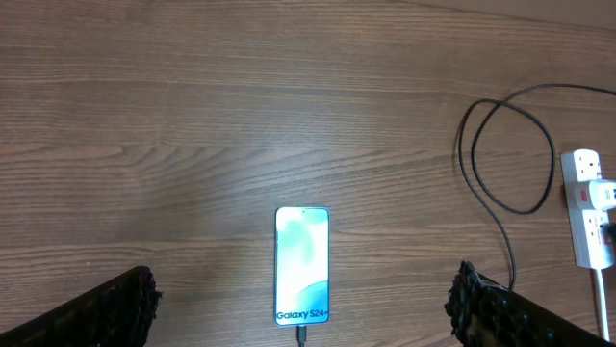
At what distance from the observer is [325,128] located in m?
0.47

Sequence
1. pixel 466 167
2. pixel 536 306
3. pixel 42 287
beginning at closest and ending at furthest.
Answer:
1. pixel 536 306
2. pixel 42 287
3. pixel 466 167

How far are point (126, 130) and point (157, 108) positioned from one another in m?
0.05

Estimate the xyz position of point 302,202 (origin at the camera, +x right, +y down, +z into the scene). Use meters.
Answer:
(-0.009, 0.041, 0.450)

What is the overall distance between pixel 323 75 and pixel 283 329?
371 millimetres

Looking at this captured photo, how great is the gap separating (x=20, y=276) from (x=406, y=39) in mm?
630

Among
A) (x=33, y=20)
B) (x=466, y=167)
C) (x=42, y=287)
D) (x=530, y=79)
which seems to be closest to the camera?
(x=42, y=287)

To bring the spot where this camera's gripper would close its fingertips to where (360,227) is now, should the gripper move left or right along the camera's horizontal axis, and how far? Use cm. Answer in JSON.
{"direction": "right", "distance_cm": 7.7}

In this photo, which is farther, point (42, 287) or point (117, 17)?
point (117, 17)

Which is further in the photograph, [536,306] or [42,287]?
[42,287]

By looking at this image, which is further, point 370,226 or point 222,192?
point 370,226

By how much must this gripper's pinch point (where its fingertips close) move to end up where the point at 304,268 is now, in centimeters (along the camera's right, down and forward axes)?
(-0.5, 9.6, 33.8)

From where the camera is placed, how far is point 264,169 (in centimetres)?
44.2

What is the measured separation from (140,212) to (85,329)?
372 mm

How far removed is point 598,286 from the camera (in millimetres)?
550

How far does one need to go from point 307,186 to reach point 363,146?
108 mm

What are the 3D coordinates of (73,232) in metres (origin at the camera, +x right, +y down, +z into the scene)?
(-0.288, 0.072, 0.379)

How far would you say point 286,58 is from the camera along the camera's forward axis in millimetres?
470

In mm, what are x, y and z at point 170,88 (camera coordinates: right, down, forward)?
(-189, -117, 425)

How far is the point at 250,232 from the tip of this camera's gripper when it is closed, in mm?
345

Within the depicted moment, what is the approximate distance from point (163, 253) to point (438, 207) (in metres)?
0.41

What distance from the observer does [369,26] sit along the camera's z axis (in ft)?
1.67

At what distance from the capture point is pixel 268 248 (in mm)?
431

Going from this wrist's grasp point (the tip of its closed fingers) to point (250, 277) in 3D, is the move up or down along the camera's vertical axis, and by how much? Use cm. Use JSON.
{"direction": "down", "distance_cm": 10.5}

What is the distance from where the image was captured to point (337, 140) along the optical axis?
0.47m

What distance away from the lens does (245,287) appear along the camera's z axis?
0.42 m

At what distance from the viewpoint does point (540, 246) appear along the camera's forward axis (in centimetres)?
54.0
